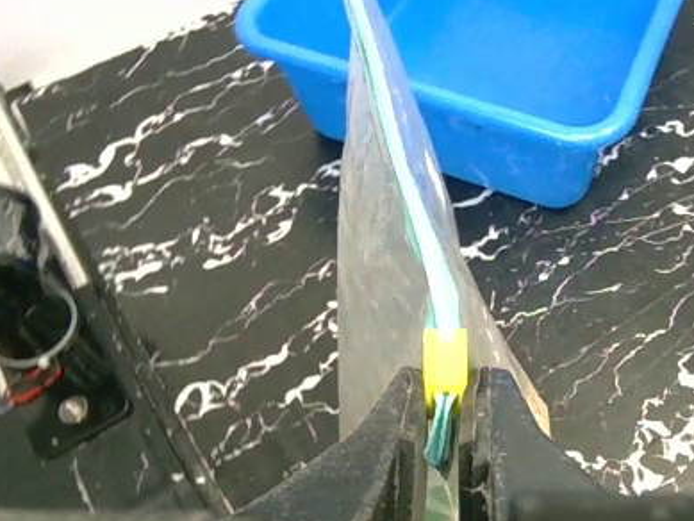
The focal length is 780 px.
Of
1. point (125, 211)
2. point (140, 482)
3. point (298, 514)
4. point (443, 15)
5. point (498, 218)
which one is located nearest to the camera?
point (298, 514)

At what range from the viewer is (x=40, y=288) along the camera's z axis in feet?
1.765

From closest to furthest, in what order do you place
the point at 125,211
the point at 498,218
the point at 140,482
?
1. the point at 140,482
2. the point at 498,218
3. the point at 125,211

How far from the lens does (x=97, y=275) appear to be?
0.660 meters

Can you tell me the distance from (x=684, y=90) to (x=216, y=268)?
1.425 ft

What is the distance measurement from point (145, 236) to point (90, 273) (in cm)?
5.1

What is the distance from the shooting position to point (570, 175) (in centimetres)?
56.7

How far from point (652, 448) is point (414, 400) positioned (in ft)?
1.423

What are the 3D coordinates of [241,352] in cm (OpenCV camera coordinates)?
(-7.5, 6.9, 59.8)

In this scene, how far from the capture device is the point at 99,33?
822 millimetres

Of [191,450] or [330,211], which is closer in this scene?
[191,450]

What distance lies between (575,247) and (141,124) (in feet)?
1.325

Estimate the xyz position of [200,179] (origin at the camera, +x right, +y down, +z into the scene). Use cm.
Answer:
(-12.0, -6.8, 69.6)

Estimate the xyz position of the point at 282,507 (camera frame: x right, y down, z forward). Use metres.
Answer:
(-0.007, 0.027, 0.085)

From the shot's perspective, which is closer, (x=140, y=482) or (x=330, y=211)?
(x=140, y=482)

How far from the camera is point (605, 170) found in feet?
2.063

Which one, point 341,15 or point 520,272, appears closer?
point 520,272

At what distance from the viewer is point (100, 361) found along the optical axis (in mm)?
605

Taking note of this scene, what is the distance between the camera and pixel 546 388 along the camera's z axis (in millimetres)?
537

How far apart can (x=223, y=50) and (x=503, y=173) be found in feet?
1.066

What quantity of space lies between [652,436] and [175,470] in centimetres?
33.0

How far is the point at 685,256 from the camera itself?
1.877ft

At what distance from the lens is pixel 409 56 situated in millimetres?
732
